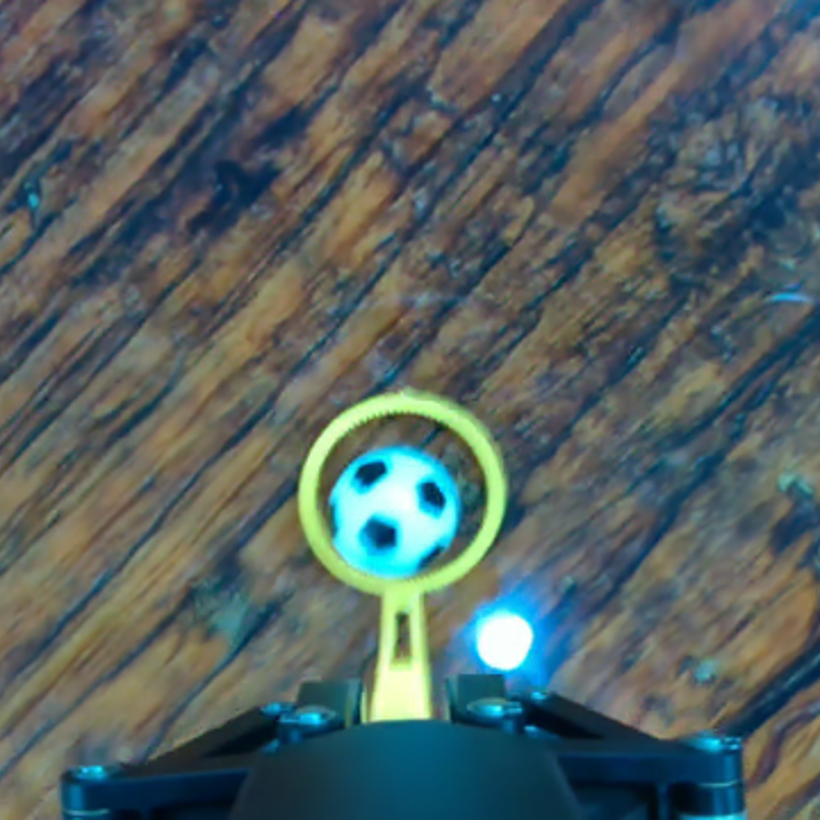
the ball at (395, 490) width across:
34 millimeters
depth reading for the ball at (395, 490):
266 millimeters
